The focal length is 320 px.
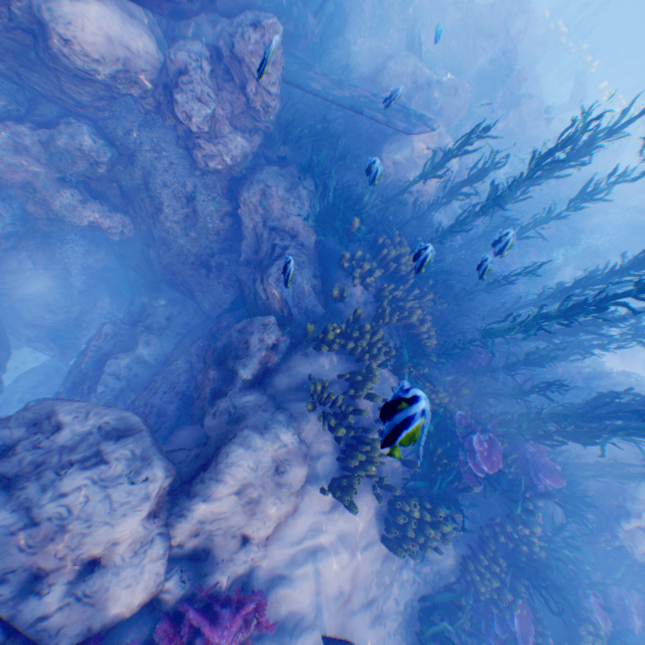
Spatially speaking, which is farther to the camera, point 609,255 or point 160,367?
point 609,255

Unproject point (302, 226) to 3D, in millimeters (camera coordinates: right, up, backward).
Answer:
(-549, 2688, -9008)

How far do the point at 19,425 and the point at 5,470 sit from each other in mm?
761

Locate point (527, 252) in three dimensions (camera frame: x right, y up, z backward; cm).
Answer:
(1053, 360, -1656)

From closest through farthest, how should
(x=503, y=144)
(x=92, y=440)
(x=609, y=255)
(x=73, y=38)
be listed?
1. (x=92, y=440)
2. (x=73, y=38)
3. (x=503, y=144)
4. (x=609, y=255)

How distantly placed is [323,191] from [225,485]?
747cm

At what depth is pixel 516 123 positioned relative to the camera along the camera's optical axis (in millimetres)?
17828

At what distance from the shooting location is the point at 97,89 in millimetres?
7934

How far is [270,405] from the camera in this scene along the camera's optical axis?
6691 mm

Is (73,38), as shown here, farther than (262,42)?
No

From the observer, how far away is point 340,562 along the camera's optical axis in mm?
6367

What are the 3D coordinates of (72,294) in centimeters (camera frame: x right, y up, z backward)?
(-1039, 115, -1338)

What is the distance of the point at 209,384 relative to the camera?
23.6 ft

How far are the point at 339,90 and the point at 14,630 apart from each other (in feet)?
42.8

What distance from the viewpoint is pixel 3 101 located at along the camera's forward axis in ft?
25.5

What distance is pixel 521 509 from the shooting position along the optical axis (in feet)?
27.0

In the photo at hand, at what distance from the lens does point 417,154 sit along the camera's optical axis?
1173cm

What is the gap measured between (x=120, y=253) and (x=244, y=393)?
9.10 metres

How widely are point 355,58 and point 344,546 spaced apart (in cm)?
1744

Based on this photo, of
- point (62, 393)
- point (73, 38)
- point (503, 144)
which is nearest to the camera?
point (73, 38)

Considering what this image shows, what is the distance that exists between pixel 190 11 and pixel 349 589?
43.7 ft

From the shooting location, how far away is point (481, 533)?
827 cm
